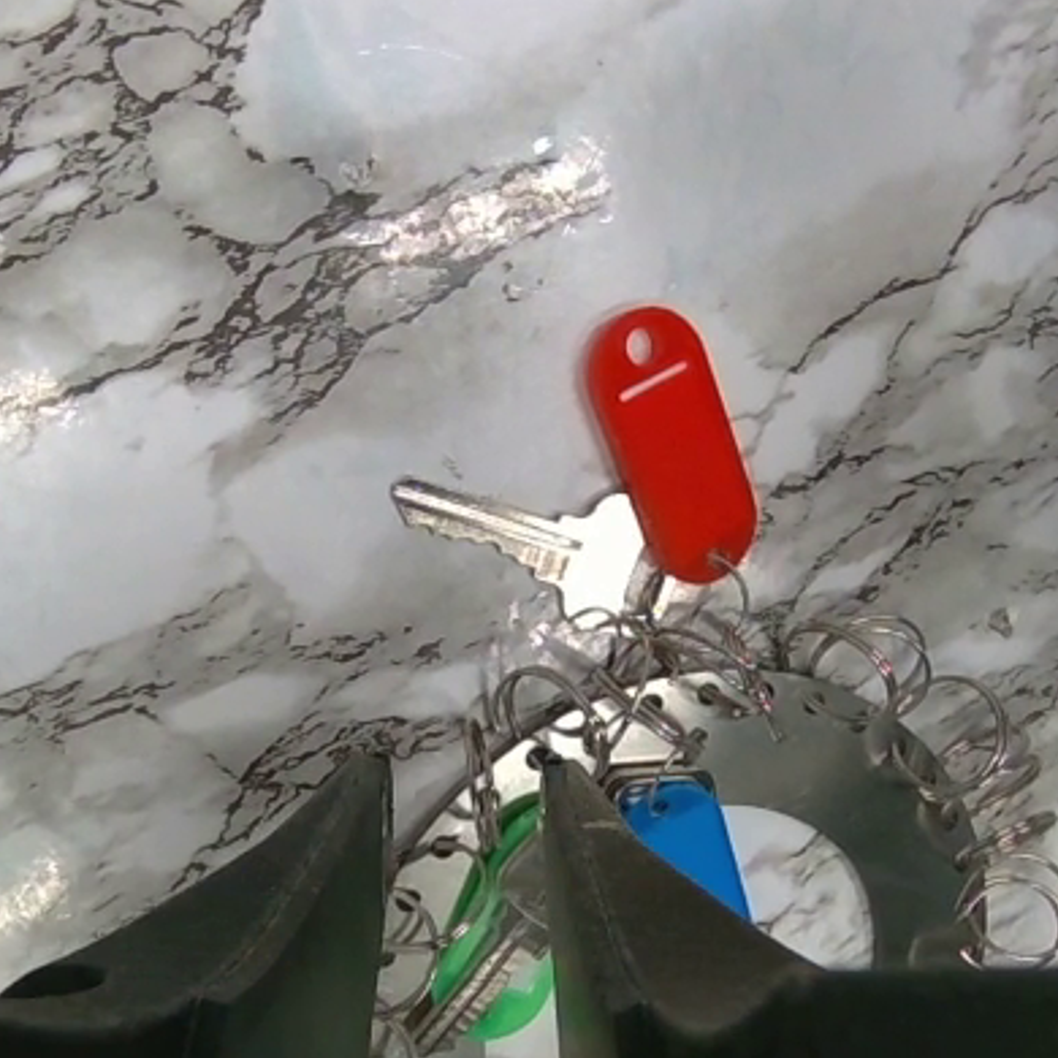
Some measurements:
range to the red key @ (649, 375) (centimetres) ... 18
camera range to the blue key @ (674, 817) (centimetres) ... 19
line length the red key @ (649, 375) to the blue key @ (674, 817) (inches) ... 3
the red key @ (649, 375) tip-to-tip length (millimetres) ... 48
